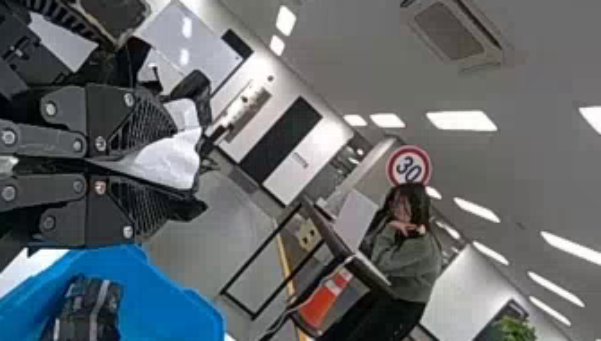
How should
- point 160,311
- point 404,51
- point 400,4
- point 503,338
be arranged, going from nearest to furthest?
point 160,311 < point 400,4 < point 404,51 < point 503,338

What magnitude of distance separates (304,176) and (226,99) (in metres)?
2.054

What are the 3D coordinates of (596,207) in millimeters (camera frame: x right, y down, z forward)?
(2720, 338, 3574)

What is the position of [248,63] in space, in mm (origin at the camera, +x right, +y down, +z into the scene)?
(-978, -2005, 7263)

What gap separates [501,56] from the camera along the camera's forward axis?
2904mm

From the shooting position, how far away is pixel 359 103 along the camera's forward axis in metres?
6.263

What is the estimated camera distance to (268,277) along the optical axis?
418.4cm

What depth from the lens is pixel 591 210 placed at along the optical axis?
3689 millimetres

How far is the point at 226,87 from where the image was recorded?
7218 millimetres

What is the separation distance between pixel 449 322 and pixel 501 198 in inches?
108.49

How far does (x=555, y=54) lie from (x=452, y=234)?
5.220m

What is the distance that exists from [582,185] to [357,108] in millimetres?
3602

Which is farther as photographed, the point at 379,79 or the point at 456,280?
the point at 456,280

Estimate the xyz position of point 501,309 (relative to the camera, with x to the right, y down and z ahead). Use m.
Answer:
(3.441, 2.385, 6.695)

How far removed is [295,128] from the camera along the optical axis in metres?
7.453

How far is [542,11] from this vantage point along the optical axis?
2.389 meters

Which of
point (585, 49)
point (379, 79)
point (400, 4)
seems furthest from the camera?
point (379, 79)

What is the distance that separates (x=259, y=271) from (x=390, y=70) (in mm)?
2720

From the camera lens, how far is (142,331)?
57.0 cm

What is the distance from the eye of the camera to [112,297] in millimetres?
487

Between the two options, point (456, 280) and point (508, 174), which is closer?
point (508, 174)

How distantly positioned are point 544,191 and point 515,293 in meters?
3.531

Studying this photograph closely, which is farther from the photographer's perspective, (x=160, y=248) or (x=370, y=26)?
(x=370, y=26)
